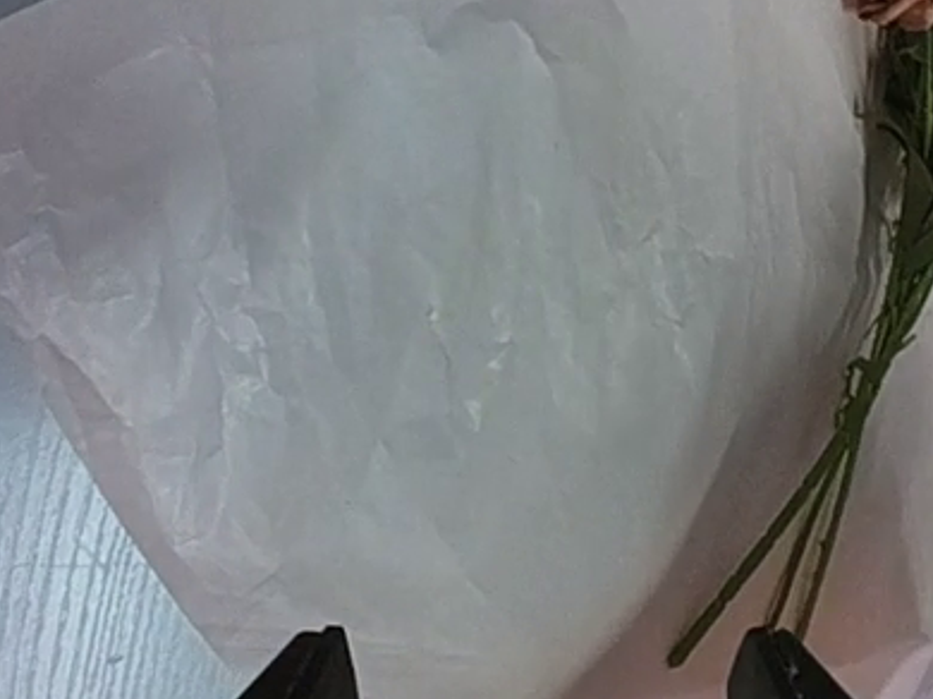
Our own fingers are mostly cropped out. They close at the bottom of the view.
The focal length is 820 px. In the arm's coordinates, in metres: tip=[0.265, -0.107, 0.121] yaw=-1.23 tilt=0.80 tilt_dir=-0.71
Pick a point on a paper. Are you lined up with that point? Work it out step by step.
Paper: pixel (417, 226)
Where the gripper would land if it went straight down: (224, 437)
Error right in the image ≈ 0.056 m
Error up in the image ≈ 0.049 m
Image right, in the arm's axes = (cos(yaw), sin(yaw)) = (cos(-1.23), sin(-1.23)) = (0.334, -0.942)
Image up, in the arm's axes = (-sin(yaw), cos(yaw)) = (0.942, 0.334)
Move = error right × image right + error up × image up = 0.056 × (0.334, -0.942) + 0.049 × (0.942, 0.334) = (0.065, -0.036) m
Target = tip + move = (0.265, -0.107) + (0.065, -0.036) = (0.330, -0.143) m
Length of the move = √(0.065² + (-0.036)²) = 0.074 m
Lined up (within 0.02 m)? 0.074 ≥ 0.02, so no
